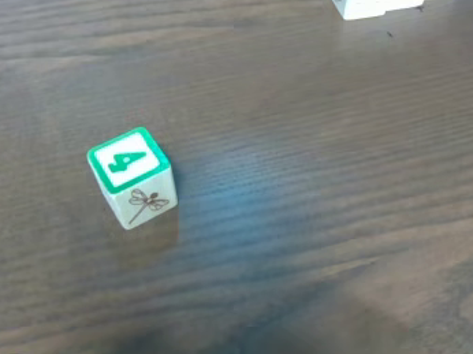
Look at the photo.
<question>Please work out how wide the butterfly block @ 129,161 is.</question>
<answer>31 millimetres</answer>
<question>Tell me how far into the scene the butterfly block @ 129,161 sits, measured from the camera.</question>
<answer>198 millimetres</answer>
